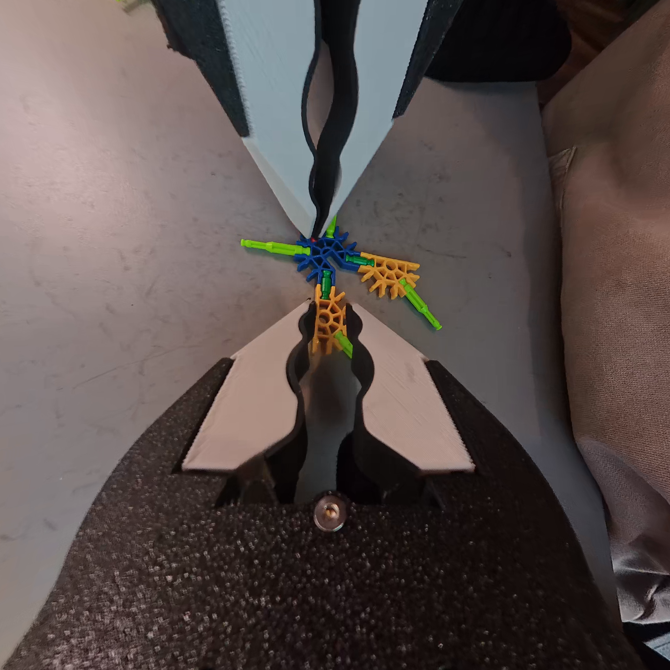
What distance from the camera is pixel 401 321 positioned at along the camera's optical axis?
0.549 feet

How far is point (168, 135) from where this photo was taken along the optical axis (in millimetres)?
158

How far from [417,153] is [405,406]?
0.19 metres

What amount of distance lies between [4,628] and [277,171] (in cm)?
19.5

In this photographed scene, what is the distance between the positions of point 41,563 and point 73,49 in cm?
25.1

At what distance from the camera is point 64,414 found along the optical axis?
119mm

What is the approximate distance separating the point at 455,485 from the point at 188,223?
165 mm

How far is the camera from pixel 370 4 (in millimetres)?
78

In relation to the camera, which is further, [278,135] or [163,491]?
[278,135]

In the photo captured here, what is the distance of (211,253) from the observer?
0.490ft

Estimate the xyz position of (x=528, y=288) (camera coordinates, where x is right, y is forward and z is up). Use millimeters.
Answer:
(134, 196, 33)

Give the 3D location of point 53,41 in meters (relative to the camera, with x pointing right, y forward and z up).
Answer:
(-0.154, 0.153, 0.160)

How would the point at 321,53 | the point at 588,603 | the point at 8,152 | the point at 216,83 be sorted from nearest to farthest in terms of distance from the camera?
1. the point at 588,603
2. the point at 216,83
3. the point at 8,152
4. the point at 321,53

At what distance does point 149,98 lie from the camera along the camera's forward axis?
16.0 centimetres

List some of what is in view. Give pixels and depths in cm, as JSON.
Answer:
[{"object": "blue snowflake connector", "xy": [324, 253], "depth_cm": 15.8}, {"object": "grey table", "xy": [109, 253], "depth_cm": 13.7}]

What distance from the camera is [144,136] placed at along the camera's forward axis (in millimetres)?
154

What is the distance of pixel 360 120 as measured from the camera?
4.08 inches

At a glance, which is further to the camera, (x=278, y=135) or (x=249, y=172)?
(x=249, y=172)
